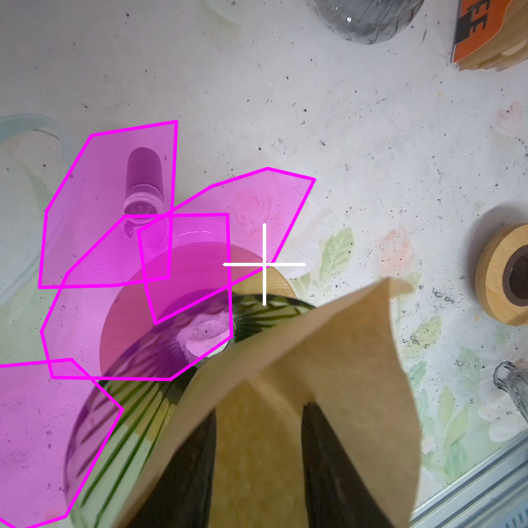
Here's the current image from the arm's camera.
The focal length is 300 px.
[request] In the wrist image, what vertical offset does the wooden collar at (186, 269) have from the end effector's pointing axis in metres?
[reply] up: 0.020
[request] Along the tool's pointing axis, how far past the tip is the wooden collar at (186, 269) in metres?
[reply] 0.059
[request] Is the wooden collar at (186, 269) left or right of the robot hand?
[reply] left
